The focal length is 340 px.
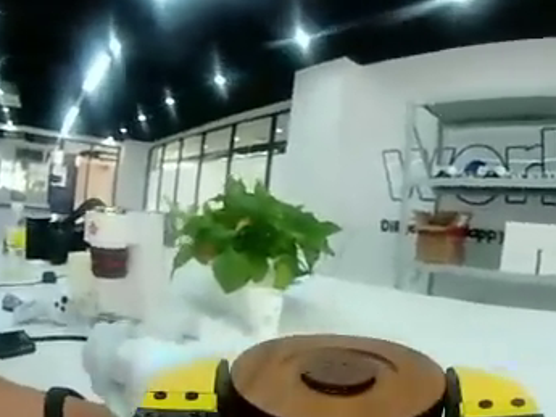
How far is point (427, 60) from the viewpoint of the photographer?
268.5 centimetres

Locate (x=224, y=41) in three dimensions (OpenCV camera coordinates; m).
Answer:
(-0.649, -1.797, 3.392)

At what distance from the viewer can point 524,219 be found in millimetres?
1961

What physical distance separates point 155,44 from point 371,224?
9.897ft

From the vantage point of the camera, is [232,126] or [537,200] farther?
[232,126]

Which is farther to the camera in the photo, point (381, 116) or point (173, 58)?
point (173, 58)

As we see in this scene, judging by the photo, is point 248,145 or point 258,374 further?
point 248,145

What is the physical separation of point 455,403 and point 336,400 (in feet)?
0.111

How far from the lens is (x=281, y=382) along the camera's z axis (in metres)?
0.095

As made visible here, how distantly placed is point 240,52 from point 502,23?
274.8 centimetres

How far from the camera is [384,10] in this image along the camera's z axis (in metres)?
2.580

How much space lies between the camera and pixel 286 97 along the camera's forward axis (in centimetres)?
450.8

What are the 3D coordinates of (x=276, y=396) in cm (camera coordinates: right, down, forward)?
(-0.3, 5.3, 8.7)

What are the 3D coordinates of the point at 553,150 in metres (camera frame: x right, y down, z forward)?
(1.942, -0.426, 1.840)

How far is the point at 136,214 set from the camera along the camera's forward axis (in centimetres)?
56.1

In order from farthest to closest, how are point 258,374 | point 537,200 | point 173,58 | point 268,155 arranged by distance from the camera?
point 268,155 > point 173,58 > point 537,200 > point 258,374

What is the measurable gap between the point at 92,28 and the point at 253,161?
2910mm

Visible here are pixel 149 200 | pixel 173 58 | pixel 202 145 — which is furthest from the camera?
pixel 149 200

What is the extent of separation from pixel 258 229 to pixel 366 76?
2.939 metres

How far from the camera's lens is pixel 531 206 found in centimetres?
193.1

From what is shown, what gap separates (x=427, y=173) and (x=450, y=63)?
3.550 ft

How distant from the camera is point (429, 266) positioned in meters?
1.914

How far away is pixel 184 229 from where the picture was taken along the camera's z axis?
32.05 inches
